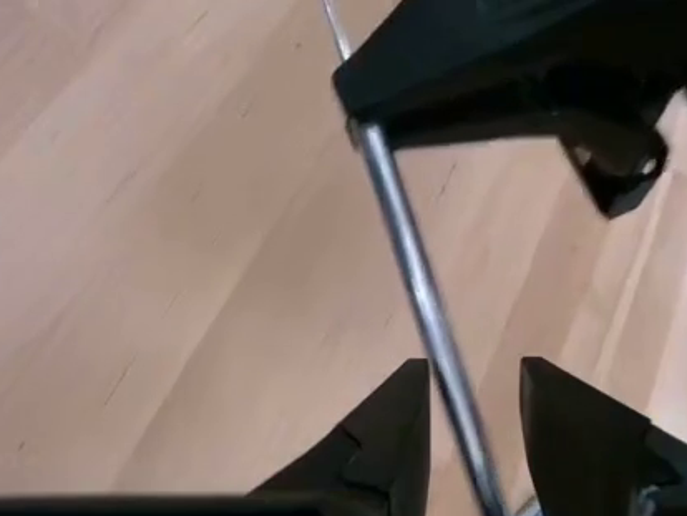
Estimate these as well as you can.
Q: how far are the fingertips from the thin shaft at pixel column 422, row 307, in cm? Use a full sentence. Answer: The separation between the fingertips and the thin shaft at pixel column 422, row 307 measures 1.9 centimetres.
